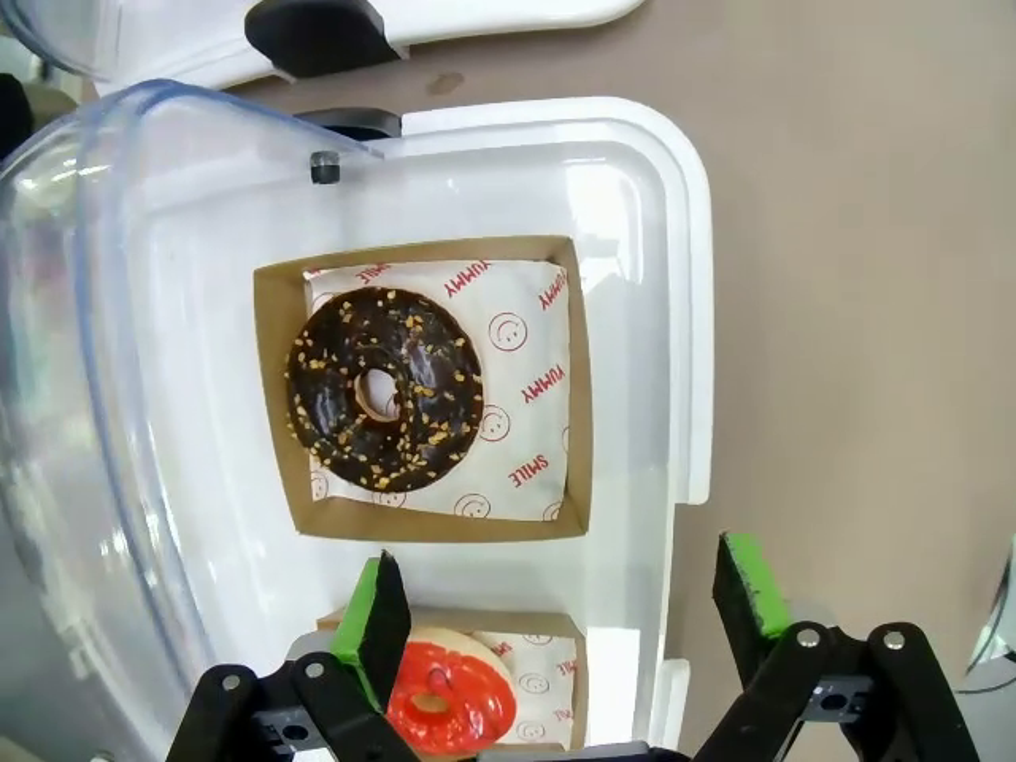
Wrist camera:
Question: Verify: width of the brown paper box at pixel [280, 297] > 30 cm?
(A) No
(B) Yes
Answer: (A) No

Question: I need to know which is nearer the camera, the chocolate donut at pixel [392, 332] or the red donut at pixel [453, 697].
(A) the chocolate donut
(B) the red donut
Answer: (A) the chocolate donut

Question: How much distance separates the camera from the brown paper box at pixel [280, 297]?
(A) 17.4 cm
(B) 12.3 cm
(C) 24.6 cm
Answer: (C) 24.6 cm

